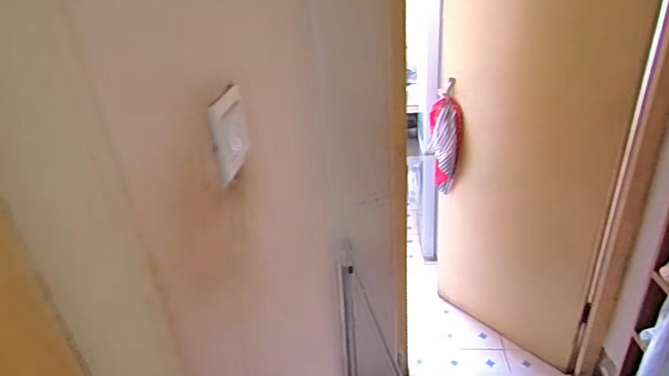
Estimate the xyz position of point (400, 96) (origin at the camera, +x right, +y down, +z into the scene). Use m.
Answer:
(0.192, -0.267, 1.296)

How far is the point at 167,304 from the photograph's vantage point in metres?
0.365

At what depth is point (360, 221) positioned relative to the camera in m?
1.343

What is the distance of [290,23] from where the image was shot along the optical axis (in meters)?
1.149

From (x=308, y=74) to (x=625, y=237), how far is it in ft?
3.625

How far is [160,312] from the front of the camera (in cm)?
36.2

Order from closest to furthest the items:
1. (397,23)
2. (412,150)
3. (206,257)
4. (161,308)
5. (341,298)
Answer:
1. (161,308)
2. (206,257)
3. (397,23)
4. (341,298)
5. (412,150)

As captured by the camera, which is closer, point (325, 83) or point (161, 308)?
point (161, 308)

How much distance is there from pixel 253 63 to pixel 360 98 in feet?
0.997

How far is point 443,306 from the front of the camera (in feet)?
7.132

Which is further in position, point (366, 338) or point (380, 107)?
point (366, 338)

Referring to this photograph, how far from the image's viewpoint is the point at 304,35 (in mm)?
1167

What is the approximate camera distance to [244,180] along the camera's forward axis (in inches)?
21.01

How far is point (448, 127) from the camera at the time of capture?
1.819m

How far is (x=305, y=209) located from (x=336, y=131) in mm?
253

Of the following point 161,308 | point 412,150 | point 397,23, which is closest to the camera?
point 161,308

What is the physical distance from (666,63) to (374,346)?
119.0cm

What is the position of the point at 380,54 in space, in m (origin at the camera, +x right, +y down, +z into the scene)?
(0.122, -0.355, 1.179)

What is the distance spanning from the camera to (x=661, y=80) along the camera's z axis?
1.277 meters

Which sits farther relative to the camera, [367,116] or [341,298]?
[341,298]

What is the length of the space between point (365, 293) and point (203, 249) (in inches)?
40.51

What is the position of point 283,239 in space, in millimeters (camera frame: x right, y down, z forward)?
(-157, 157, 1352)

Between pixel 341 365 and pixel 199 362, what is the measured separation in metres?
1.121
